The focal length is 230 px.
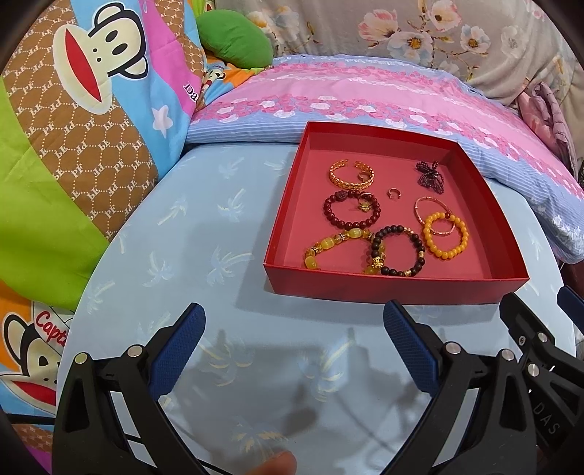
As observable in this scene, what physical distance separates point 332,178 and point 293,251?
0.118 metres

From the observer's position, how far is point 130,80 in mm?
209

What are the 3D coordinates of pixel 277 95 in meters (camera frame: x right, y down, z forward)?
(-0.032, -0.313, 0.426)

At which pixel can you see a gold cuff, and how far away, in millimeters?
(351, 174), 285 millimeters

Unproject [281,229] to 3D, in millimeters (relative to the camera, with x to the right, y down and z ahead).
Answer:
(-9, -7, 196)

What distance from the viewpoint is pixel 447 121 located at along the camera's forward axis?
0.349m

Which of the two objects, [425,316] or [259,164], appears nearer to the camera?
[425,316]

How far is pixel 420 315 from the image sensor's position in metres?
0.164

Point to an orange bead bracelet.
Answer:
(464,238)

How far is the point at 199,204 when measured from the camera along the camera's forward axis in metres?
0.278

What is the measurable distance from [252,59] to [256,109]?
444 millimetres

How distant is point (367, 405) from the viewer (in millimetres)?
127

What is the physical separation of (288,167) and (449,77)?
93.7 cm

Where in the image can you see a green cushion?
[234, 37]

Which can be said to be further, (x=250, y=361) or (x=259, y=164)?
(x=259, y=164)

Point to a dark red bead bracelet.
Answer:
[330, 212]

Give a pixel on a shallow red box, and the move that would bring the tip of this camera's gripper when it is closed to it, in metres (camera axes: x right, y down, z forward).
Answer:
[383, 289], offset (0.068, 0.003, 0.022)

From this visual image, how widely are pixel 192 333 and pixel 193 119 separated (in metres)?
0.458

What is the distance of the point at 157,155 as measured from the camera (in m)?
0.303

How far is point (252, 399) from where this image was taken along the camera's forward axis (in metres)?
0.137

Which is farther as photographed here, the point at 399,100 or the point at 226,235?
the point at 399,100

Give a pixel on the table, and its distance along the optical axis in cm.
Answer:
(219,238), 23.8 cm

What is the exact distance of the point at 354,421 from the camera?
0.120 metres
